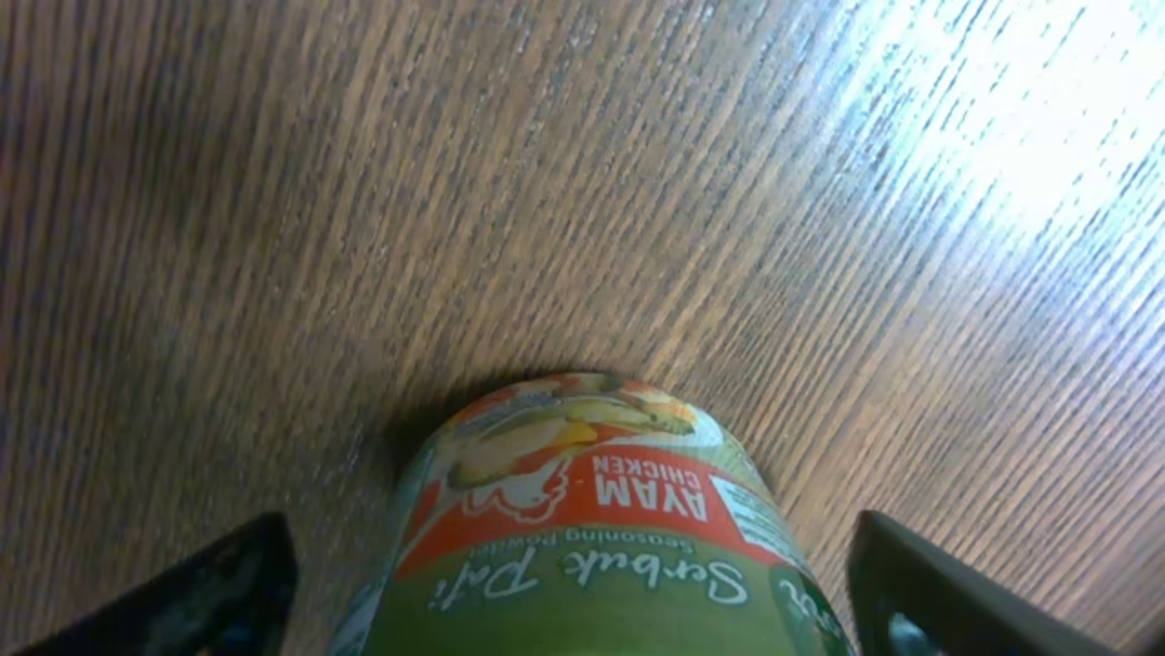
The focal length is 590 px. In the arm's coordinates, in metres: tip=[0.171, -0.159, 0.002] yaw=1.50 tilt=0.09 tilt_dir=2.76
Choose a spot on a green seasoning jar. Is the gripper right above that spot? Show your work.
Green seasoning jar: pixel (601, 529)
Where the gripper would land: (574, 488)
Offset right in the picture: about 0.002 m
Offset up in the picture: about 0.026 m, ignoring height (the point only appears below the landing spot because of the viewpoint)
Picture right, in the arm's axes = (cos(yaw), sin(yaw)) = (cos(1.50), sin(1.50)) = (0.071, 0.997)
Picture up, in the arm's axes = (-sin(yaw), cos(yaw)) = (-0.997, 0.071)
Move = offset right * picture right + offset up * picture up = 0.002 * (0.071, 0.997) + 0.026 * (-0.997, 0.071) = (-0.026, 0.004) m
Target = tip + move = (0.171, -0.159) + (-0.026, 0.004) = (0.145, -0.155) m
Length of the move = sqrt((-0.026)^2 + 0.004^2) = 0.026 m
Lined up (within 0.02 m)? 0.026 >= 0.02, so no
